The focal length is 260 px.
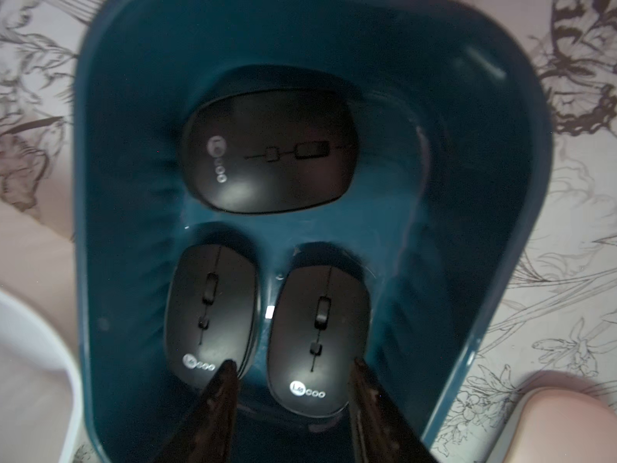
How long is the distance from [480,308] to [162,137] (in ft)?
0.529

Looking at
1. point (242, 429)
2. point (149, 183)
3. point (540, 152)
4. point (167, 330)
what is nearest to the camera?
point (540, 152)

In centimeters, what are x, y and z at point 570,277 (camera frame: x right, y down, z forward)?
(14.7, 2.4, 15.7)

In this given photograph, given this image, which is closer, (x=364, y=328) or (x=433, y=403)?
(x=433, y=403)

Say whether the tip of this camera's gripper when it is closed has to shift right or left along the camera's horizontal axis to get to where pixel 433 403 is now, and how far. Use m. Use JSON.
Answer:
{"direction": "right", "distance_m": 0.057}

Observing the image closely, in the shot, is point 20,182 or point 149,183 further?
point 20,182

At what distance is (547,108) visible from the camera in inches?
3.10

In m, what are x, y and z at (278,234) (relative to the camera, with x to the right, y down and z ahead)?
(-0.020, 0.002, 0.163)

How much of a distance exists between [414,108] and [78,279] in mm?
179

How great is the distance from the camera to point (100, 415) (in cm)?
13.8

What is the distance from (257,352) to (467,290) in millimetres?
144

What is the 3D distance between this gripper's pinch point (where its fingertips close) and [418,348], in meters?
0.067

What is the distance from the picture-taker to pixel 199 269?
0.154 m

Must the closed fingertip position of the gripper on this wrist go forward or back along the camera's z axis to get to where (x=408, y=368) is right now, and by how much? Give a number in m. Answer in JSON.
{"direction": "forward", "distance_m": 0.039}

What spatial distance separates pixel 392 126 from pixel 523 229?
78mm

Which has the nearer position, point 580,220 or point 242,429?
point 580,220

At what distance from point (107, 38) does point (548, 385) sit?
11.26 inches

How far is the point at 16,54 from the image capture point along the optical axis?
152mm

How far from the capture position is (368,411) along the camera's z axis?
74mm

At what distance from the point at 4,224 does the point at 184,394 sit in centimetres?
15.8

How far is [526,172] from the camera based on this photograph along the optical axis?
3.33 inches

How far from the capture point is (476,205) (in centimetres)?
10.6

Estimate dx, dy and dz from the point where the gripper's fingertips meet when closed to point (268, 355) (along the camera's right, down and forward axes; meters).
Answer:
(-0.020, 0.022, 0.065)

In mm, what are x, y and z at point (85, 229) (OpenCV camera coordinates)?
(-96, -1, 105)

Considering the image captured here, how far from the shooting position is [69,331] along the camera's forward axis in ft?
0.405

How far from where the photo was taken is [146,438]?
162mm

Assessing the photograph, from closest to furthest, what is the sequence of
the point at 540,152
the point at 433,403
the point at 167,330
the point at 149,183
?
1. the point at 540,152
2. the point at 433,403
3. the point at 149,183
4. the point at 167,330
